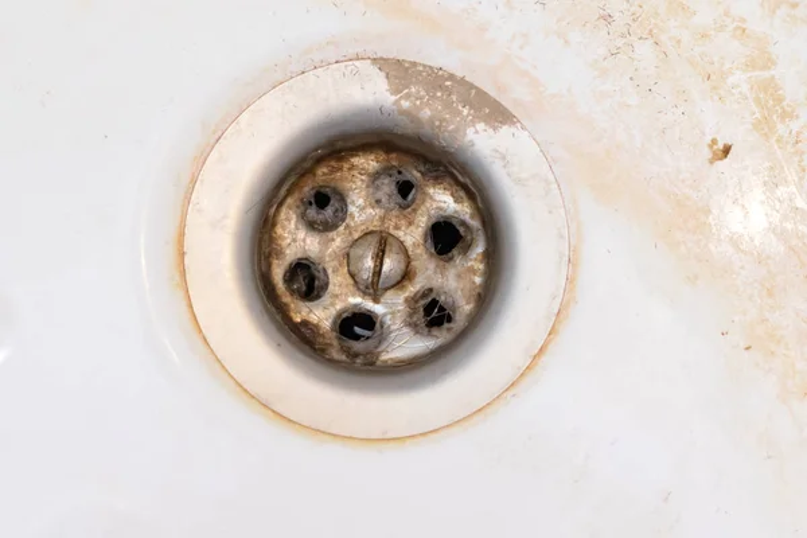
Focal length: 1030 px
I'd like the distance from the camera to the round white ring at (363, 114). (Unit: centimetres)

17.2 centimetres

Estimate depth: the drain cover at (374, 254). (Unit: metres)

0.177 metres

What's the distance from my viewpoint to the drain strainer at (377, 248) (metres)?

0.177 metres

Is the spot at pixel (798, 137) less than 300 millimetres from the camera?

Yes

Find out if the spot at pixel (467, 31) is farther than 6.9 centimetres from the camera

Yes

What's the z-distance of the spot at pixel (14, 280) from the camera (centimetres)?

17.2 centimetres

